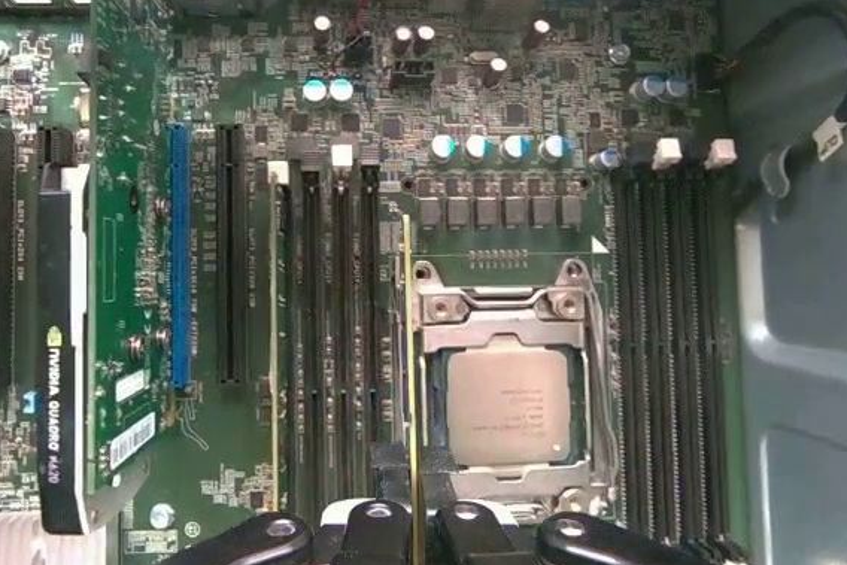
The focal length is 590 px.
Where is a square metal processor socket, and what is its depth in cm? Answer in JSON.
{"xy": [510, 394], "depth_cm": 20.6}
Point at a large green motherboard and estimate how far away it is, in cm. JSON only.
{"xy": [251, 363], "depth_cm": 20.8}
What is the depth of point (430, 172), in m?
0.22
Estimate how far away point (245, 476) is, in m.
0.21
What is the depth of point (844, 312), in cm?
18.0
